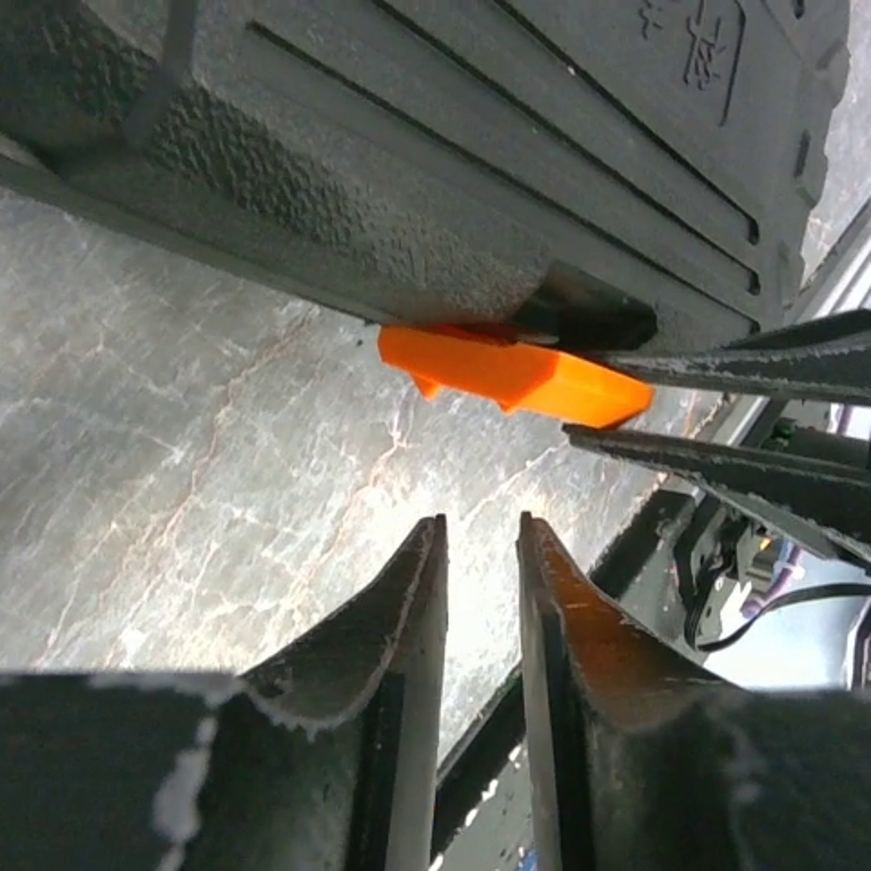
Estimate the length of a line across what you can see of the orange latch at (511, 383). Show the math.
Actual span: about 1.3 cm
Opposite edges: (507, 412), (519, 343)
Span in pixels = sqrt((519 - 507)^2 + (412 - 343)^2) = 70 px
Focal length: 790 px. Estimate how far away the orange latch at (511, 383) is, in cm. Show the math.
Distance from the camera = focal length * actual span / span in pixels = 790 * 1.3 / 70 = 14.7 cm
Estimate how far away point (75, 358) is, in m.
0.14
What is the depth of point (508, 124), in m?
0.13
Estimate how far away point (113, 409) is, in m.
0.15
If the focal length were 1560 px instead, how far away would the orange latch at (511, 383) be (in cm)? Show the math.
Distance from the camera = focal length * actual span / span in pixels = 1560 * 1.3 / 70 = 29.0 cm
